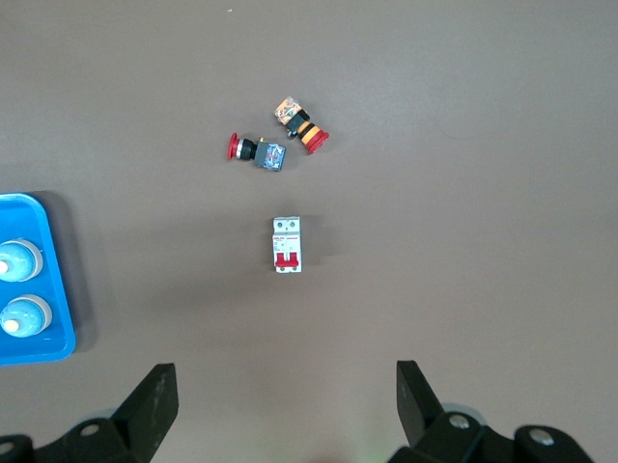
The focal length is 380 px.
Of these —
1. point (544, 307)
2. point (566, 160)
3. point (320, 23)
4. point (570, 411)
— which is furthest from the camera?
point (570, 411)

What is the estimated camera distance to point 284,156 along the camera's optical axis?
515 millimetres

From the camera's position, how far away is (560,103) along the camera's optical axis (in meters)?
0.525

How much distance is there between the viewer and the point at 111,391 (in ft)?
2.040

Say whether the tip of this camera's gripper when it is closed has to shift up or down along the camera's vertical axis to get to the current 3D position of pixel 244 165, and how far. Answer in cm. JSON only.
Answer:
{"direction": "up", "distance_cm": 15.8}

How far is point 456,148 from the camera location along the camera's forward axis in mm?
538

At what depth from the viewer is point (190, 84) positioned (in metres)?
0.518

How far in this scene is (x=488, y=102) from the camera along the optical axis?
52.4 cm

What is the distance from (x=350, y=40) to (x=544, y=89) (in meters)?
0.281

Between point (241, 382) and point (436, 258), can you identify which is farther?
point (241, 382)

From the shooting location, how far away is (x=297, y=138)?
0.535 metres

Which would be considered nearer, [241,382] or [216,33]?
[216,33]

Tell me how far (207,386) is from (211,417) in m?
0.060

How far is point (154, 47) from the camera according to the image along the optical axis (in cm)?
50.8

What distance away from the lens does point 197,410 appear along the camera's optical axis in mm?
630

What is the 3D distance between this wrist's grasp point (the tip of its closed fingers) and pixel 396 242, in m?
0.429

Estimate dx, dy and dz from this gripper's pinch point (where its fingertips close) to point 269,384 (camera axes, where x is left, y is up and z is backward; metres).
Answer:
(0.058, -0.192, -0.455)

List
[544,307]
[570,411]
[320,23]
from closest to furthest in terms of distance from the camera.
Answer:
[320,23] → [544,307] → [570,411]

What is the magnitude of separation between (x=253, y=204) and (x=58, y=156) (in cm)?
29.1

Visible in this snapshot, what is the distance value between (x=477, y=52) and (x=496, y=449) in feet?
1.782

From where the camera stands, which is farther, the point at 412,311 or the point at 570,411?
the point at 570,411

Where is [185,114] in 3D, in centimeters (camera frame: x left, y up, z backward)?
(17.8, 16.8, -52.7)

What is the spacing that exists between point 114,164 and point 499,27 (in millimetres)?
574

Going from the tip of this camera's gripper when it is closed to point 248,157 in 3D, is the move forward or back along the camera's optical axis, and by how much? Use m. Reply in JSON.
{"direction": "forward", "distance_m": 0.353}

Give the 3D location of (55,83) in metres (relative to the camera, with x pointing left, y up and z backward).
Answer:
(0.358, 0.209, -0.517)

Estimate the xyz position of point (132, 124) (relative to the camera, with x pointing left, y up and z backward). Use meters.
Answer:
(0.255, 0.154, -0.529)

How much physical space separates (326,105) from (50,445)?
1.620 ft
